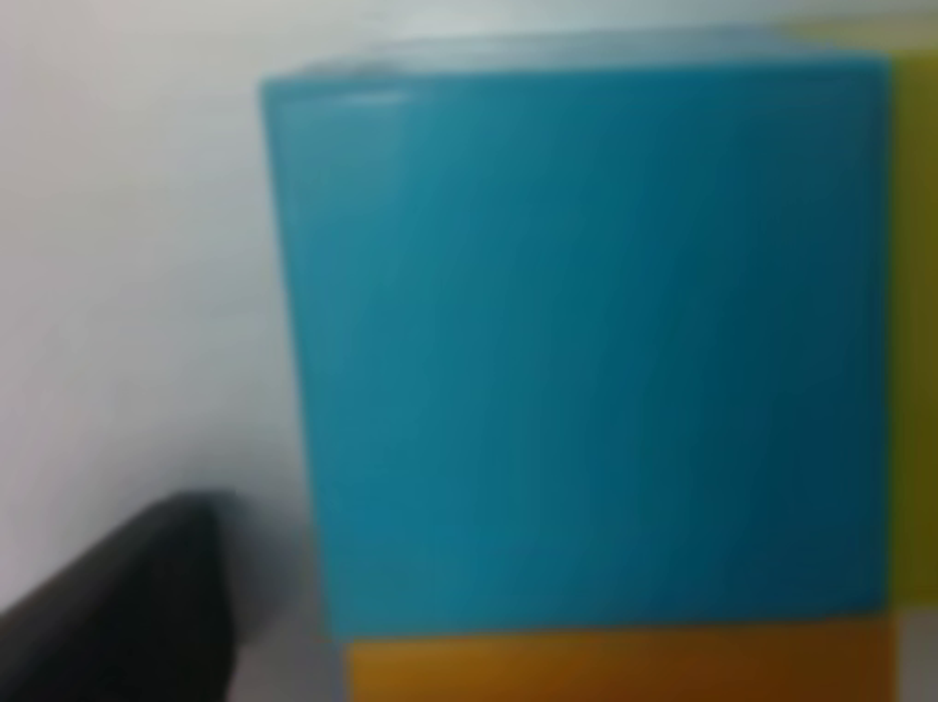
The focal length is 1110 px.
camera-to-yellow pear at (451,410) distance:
not in the image
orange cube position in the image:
(618,669)
